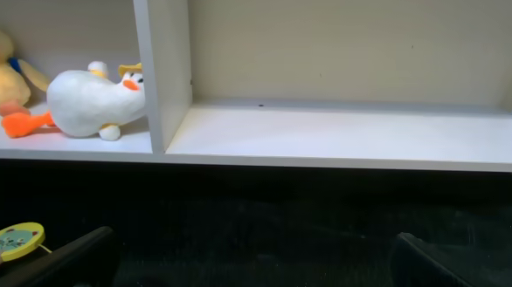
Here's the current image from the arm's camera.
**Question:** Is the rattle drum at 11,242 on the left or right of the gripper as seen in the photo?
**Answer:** Left

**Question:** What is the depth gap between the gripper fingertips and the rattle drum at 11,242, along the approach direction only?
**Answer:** 0.127 m

